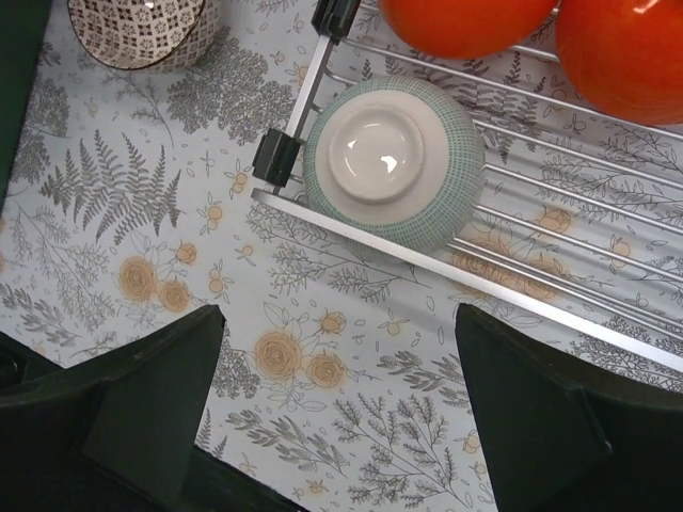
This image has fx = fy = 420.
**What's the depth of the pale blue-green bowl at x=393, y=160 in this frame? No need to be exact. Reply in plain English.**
About 20 cm from the camera.

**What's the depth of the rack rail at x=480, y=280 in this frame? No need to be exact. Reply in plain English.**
About 20 cm from the camera.

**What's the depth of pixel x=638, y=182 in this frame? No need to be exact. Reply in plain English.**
About 27 cm from the camera.

